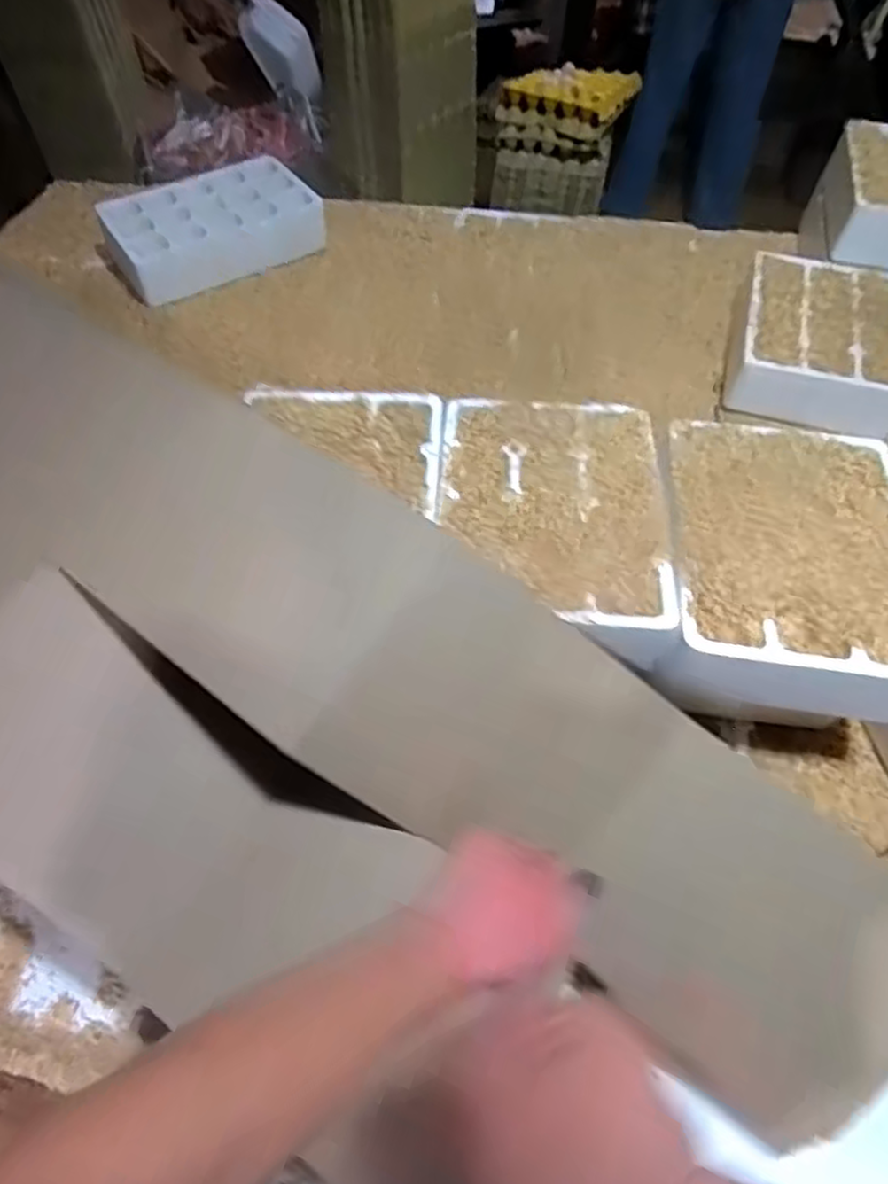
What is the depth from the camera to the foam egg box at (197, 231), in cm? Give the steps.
Edge pixels: (112, 260), (319, 196)
Actual size across the line of sight: about 32.8 cm
Apparent size = sqrt((319 - 112)^2 + (260 - 196)^2) = 217 px
Focal length: about 700 px
Depth = focal length * actual size / apparent size = 700 * 32.8 / 217 = 105.8 cm
